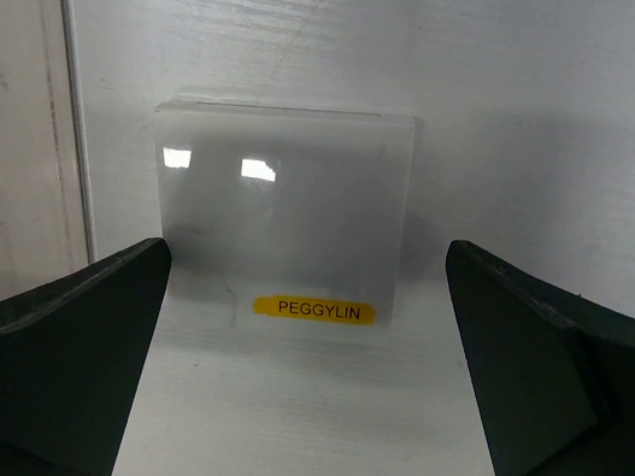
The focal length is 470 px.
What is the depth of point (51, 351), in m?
0.087
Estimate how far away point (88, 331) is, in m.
0.100
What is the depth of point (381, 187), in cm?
14.6
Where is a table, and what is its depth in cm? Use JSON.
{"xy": [523, 78], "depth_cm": 13.4}
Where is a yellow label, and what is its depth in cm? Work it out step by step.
Location: (311, 310)
Opposite edges: (252, 303), (375, 315)
Size in the image = √((375 - 252)² + (315 - 303)²) = 124 px
Physical size ≈ 4.2 cm
Distance = focal length · physical size / size in the image = 470 · 4.2 / 124 = 15.9 cm
